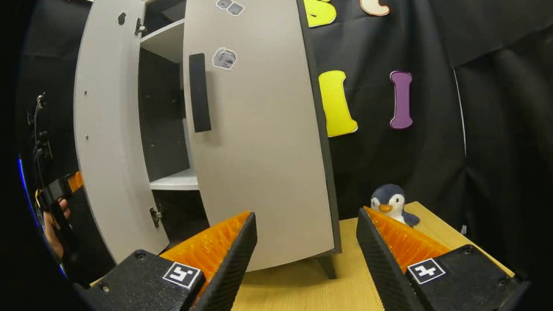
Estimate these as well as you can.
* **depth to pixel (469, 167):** 0.798 metres
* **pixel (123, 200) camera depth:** 0.463 metres
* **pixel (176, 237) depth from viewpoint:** 0.651 metres
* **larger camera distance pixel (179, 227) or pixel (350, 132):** pixel (350, 132)
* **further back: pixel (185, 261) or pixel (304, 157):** pixel (304, 157)
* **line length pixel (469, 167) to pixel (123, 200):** 1.383 metres
